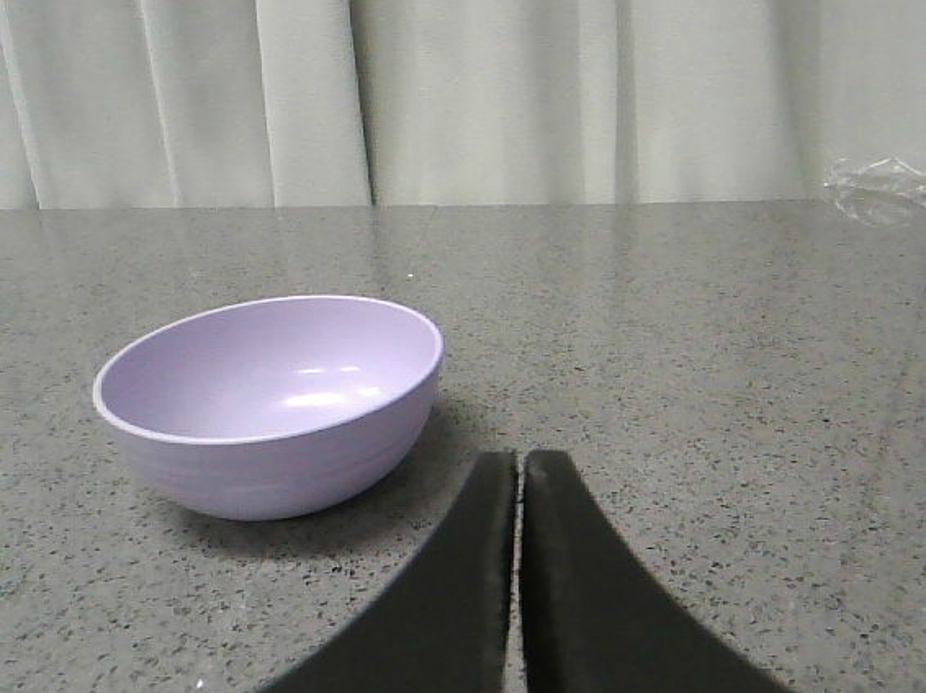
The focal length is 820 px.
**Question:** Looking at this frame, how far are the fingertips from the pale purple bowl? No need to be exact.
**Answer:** 28cm

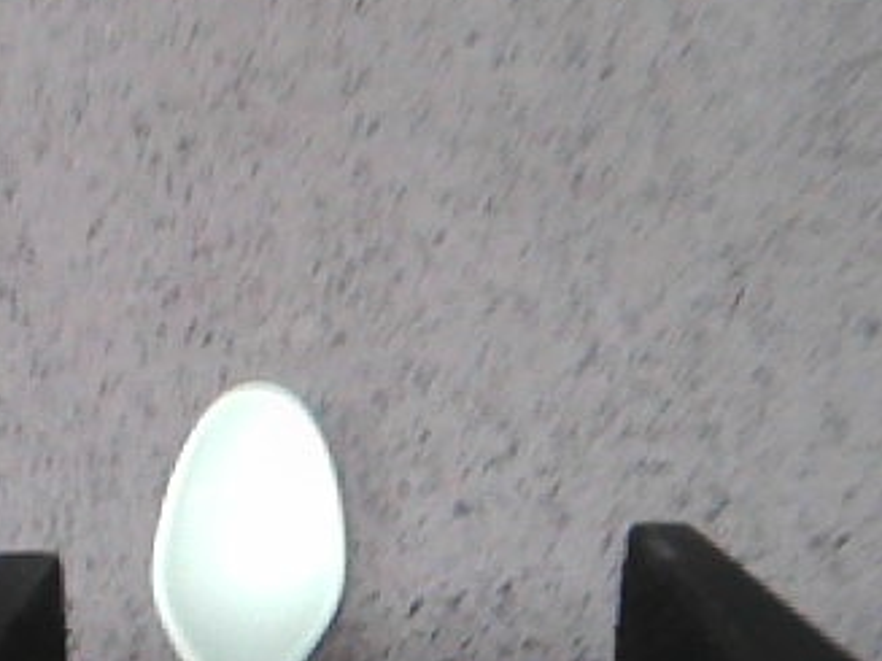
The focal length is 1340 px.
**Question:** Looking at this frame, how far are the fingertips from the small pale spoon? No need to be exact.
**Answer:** 12cm

